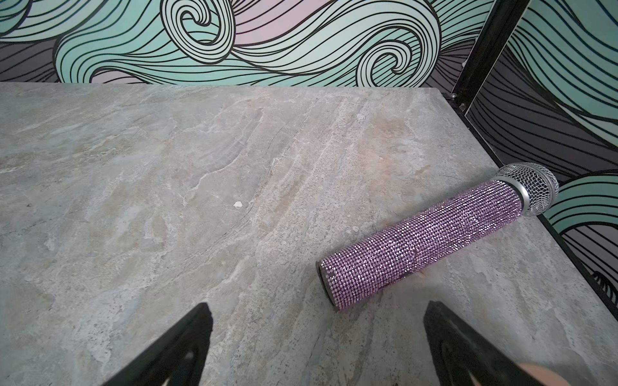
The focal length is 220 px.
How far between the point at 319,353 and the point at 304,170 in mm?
170

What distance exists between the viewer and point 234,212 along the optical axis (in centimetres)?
22.0

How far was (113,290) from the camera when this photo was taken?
171 mm

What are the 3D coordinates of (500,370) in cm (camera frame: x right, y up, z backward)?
(5.1, -4.7, -6.1)

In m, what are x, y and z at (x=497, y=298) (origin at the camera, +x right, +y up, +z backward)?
(0.145, -0.083, -0.176)

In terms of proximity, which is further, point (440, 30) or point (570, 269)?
point (440, 30)

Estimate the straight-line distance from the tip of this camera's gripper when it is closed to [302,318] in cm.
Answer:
8.0

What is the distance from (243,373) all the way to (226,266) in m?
0.073

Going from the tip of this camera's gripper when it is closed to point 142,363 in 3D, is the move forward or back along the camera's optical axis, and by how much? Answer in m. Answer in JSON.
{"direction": "back", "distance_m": 0.033}

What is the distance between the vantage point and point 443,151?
291 millimetres

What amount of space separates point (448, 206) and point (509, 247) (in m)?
0.084

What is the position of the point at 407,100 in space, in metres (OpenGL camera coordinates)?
(0.153, 0.143, -0.372)

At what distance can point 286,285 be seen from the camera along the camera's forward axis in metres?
0.177

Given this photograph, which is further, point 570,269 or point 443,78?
point 443,78

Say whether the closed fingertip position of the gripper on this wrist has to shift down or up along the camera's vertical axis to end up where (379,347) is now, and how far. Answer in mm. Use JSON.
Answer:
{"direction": "down", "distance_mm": 53}

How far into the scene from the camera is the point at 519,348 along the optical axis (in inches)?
6.10

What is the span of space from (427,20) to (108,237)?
50.2cm

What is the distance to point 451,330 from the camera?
77mm

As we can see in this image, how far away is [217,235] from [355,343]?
0.144 m

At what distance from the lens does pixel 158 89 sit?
372 mm

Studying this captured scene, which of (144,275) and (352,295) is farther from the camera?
(144,275)

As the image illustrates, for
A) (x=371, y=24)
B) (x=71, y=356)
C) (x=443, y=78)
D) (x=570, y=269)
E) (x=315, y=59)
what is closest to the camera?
(x=71, y=356)

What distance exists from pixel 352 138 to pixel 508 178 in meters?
0.171

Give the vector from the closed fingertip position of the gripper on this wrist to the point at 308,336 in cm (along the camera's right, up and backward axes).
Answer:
(-0.5, -4.8, -6.2)

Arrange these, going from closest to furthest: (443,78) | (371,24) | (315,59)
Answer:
(371,24)
(315,59)
(443,78)

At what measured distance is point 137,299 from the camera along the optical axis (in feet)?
0.549

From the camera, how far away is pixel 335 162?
0.888 feet
